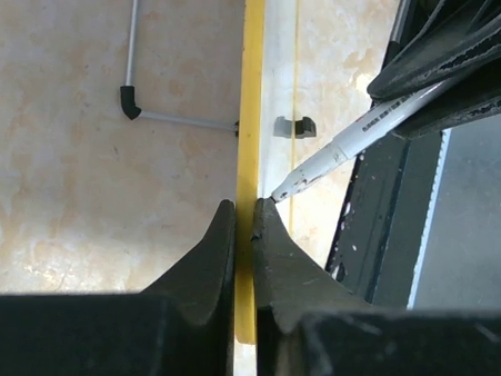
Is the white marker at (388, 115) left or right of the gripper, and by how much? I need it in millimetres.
47 millimetres to the right

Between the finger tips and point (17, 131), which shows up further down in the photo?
the finger tips

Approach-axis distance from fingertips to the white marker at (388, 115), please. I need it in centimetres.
3.0 centimetres

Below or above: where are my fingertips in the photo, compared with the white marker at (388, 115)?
below

